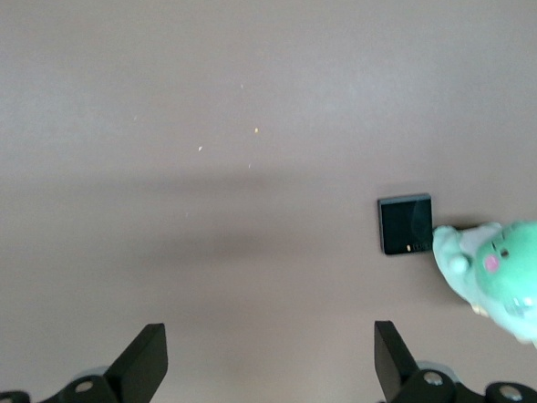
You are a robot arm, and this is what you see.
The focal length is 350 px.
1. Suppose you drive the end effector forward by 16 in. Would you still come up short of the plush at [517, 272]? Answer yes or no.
No
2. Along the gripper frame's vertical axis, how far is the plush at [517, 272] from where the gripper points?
Down: 3.1 cm
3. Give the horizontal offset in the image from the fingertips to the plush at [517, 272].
Right: 23.2 cm
